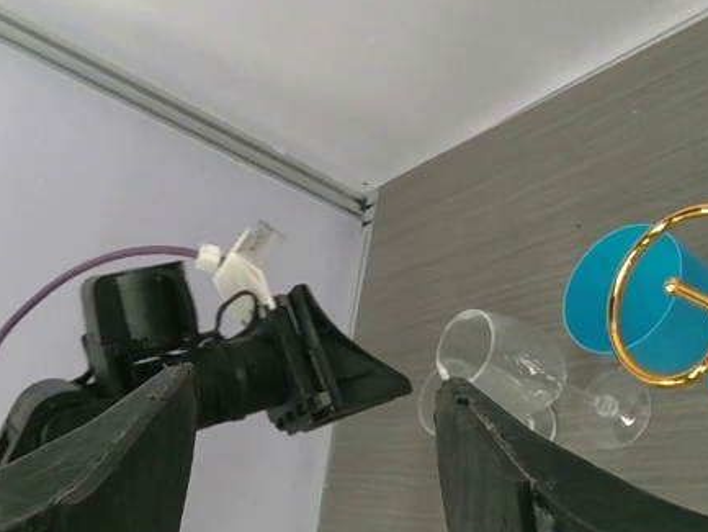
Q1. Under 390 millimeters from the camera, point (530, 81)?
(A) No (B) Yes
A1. A

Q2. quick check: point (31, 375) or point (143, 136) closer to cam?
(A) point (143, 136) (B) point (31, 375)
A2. B

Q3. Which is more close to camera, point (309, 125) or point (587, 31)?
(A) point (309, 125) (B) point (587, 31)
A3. B

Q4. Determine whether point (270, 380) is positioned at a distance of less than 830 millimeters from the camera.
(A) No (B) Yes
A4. B

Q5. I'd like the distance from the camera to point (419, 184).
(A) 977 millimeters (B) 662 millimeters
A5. A

